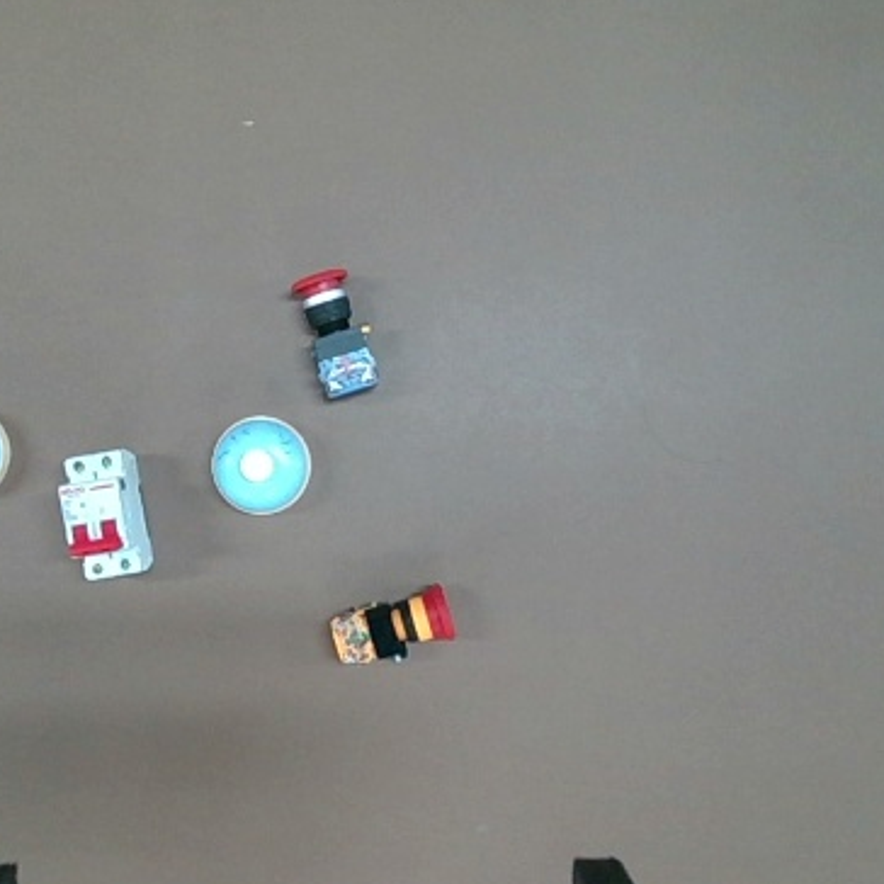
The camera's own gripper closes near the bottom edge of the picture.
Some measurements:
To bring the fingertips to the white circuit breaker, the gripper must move 0.139 metres to the left, 0.030 metres up and 0.403 metres forward.
